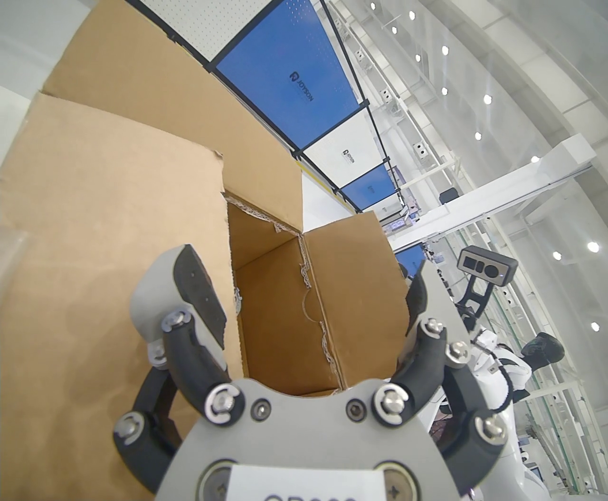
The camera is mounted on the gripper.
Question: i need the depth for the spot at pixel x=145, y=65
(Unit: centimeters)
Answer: 18.7 cm

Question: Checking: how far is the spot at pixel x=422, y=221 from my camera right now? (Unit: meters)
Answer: 7.343 m

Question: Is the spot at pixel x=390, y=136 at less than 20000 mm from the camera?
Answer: yep

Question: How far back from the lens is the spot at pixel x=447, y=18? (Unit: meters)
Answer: 6.902 m

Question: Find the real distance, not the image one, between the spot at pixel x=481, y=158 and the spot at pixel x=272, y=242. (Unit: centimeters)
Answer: 1026.8 cm

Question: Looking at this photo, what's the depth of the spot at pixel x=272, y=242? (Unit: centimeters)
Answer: 38.2 cm

